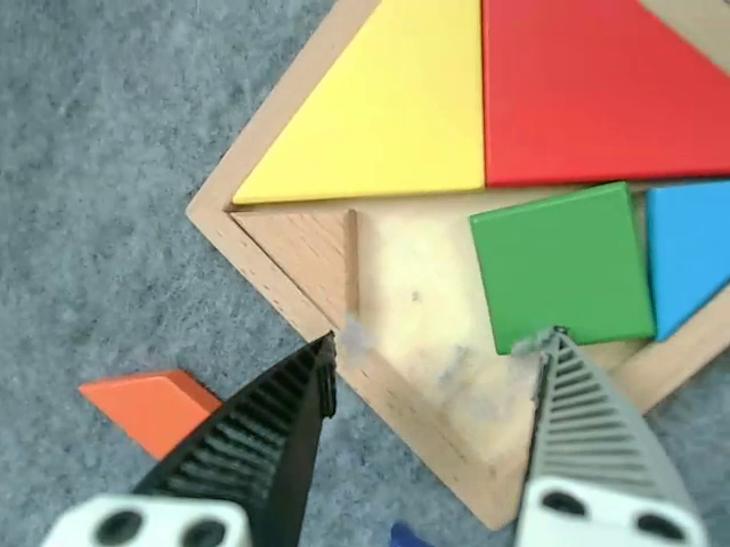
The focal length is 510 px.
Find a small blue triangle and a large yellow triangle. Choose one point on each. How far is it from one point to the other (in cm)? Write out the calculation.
Small blue triangle: at (690, 256), depth ≈ 11.2 cm
Large yellow triangle: at (388, 114), depth ≈ 12.9 cm
Gap in the image plane ≈ 7.4 cm
Depth gap = 12.9 − 11.2 = 1.7 cm
Total distance = √(gap in the image plane² + depth gap²) = √(7.4² + 1.7²) = 7.6 cm
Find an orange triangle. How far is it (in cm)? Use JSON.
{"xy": [149, 403], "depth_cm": 15.9}
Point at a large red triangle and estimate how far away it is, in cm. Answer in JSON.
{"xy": [593, 92], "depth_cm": 11.5}
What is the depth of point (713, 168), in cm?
11.0
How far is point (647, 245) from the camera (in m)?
0.118
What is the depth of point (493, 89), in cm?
12.1
